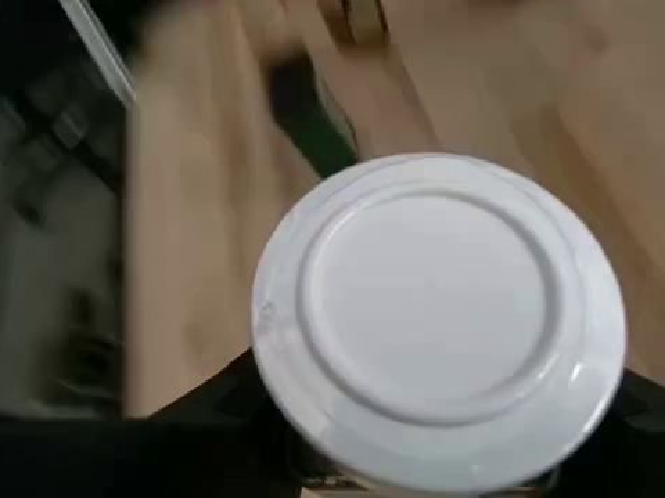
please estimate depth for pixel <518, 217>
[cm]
Roughly 6.8 cm from the viewpoint.
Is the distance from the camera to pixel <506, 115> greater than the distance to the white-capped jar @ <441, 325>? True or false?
True
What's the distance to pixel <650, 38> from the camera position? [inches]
About 10.9 in from the camera.
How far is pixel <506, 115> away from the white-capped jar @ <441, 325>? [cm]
About 27.9 cm.
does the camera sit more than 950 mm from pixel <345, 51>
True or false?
False
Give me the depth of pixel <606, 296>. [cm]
I'd say 6.5 cm.
